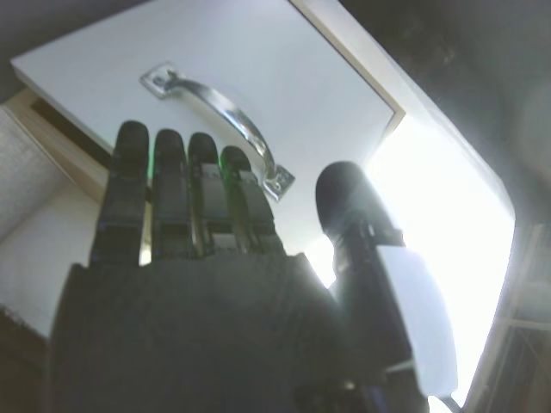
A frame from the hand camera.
Seen from the camera, pixel [74, 65] lies at a depth of 0.195 meters.
In this photo, of pixel [128, 64] and pixel [546, 50], the more distant one is pixel [546, 50].
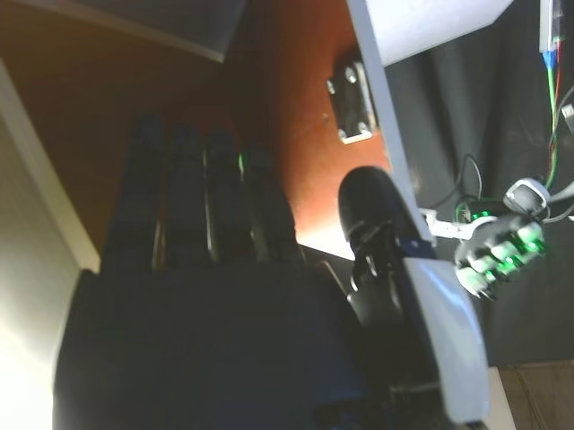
Seen from the camera, pixel [546, 106] lies at a depth of 0.692 meters.
In this photo, of pixel [461, 28] and pixel [455, 156], the more distant one is pixel [455, 156].
